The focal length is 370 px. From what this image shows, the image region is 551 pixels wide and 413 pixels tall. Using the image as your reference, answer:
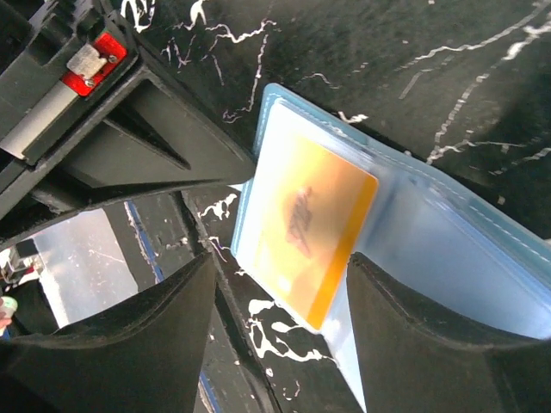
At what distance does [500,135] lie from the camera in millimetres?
113

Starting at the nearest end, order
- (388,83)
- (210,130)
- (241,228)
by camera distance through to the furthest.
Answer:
(388,83) < (210,130) < (241,228)

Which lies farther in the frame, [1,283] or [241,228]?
[1,283]

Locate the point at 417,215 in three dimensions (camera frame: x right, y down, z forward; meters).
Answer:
(0.051, 0.003, 0.131)

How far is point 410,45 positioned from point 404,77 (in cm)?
1.0

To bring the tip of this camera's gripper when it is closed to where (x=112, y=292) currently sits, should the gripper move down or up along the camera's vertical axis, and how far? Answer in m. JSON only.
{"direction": "down", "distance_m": 0.075}

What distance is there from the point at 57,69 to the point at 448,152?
0.400 feet

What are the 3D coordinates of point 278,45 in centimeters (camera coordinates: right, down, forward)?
(0.1, -7.0, 16.3)

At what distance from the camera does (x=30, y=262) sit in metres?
0.668

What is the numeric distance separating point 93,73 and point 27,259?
684 mm

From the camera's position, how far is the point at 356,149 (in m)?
0.142

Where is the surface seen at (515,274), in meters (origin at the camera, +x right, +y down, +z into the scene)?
(0.075, 0.021, 0.114)

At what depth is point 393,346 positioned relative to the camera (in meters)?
0.087

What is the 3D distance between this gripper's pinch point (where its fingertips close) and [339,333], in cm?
5.1

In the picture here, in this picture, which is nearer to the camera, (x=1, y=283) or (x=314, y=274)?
(x=314, y=274)

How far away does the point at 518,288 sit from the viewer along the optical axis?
11.4cm

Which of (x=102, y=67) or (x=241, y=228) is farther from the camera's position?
(x=241, y=228)

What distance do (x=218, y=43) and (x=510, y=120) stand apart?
13.9cm

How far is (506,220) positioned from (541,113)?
3.4cm

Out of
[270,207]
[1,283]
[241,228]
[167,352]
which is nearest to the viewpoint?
[167,352]

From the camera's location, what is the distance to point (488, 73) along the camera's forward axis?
110 millimetres

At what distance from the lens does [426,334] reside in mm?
69

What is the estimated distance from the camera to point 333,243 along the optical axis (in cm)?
15.8

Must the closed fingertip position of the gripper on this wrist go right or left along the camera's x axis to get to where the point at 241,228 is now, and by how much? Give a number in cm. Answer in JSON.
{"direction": "left", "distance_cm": 2.1}

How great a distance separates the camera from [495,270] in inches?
4.63

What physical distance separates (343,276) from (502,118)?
8.4 centimetres

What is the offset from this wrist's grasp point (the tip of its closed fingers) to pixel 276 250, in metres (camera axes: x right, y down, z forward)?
(-0.001, 0.001, 0.036)
